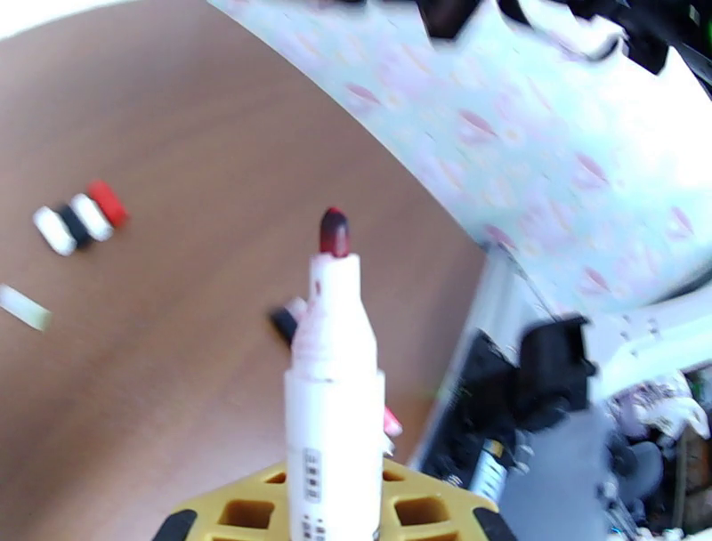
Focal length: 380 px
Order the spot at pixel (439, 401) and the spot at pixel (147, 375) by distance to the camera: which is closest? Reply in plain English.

The spot at pixel (147, 375) is nearer.

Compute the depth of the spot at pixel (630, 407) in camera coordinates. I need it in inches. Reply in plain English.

The spot at pixel (630, 407) sits about 22.0 inches away.

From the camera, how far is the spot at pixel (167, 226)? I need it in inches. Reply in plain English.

The camera is 10.8 inches from the spot at pixel (167, 226).

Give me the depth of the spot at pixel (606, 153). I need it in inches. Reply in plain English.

16.1 inches or so.

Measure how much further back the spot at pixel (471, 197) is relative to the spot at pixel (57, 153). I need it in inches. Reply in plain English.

The spot at pixel (471, 197) is 12.7 inches farther back.

